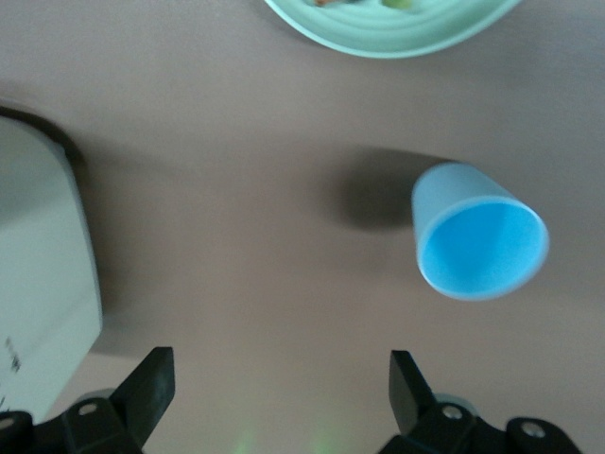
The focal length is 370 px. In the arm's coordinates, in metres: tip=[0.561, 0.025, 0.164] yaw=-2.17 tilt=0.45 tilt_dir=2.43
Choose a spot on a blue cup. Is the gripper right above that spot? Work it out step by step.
Blue cup: at (482, 241)
Going straight down, the gripper lands at: (303, 201)
Gap right in the image: about 0.140 m
Gap up in the image: about -0.016 m
Image right, in the arm's axes = (cos(yaw), sin(yaw)) = (cos(-2.17), sin(-2.17)) = (-0.564, -0.826)
Image up, in the arm's axes = (-sin(yaw), cos(yaw)) = (0.826, -0.564)
Move = gap right * image right + gap up * image up = 0.140 * (-0.564, -0.826) + (-0.016) * (0.826, -0.564) = (-0.092, -0.107) m
New position = tip + move = (0.561, 0.025) + (-0.092, -0.107) = (0.469, -0.082) m
Length of the move = sqrt((-0.092)^2 + (-0.107)^2) = 0.141 m
Lined up (within 0.02 m)? 0.141 >= 0.02, so no
